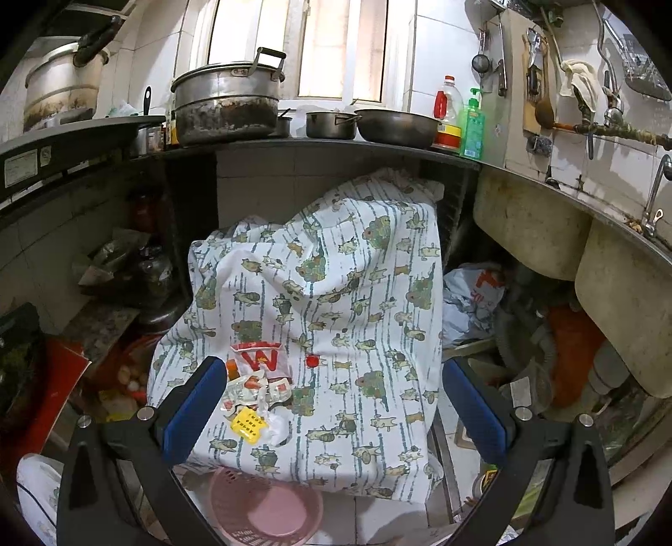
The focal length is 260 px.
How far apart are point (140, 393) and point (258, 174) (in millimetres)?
790

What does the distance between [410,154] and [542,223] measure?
29.1 centimetres

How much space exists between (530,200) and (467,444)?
1.919ft

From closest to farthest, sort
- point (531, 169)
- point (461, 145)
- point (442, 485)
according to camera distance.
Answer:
point (442, 485) → point (531, 169) → point (461, 145)

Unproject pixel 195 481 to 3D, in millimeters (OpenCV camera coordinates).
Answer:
(-398, 562, 483)

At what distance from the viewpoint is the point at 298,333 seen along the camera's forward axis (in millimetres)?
542

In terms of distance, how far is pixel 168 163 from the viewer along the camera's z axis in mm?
521

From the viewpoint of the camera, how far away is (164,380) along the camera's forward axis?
1.500ft

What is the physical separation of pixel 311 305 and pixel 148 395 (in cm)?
46.8

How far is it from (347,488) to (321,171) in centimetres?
88.2

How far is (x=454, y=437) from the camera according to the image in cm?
56.3

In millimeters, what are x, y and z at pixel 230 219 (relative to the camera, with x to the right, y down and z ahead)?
(-398, -240, 902)

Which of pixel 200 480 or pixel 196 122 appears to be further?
pixel 200 480

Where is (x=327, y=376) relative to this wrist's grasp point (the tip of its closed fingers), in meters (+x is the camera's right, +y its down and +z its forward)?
(-0.019, 0.171, 0.415)

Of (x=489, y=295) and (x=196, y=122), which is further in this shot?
(x=489, y=295)

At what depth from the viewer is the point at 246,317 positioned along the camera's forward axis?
0.50 m

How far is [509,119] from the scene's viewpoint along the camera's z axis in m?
0.50

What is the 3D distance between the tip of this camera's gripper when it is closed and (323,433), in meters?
0.38

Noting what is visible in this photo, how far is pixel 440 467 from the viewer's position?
39.5cm

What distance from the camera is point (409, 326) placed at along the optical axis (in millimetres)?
613

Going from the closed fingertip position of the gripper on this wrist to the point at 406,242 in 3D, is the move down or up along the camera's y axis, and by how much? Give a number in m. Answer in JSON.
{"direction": "up", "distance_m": 0.128}

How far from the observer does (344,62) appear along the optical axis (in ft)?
2.30

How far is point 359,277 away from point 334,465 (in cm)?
36.6

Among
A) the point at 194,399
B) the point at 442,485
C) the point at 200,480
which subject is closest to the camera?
the point at 194,399

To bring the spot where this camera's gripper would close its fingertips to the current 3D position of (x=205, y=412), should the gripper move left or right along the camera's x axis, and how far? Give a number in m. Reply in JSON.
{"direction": "left", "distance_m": 0.054}

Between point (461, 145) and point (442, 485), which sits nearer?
point (442, 485)

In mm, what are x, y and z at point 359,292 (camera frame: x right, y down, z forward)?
(51, 22, 552)
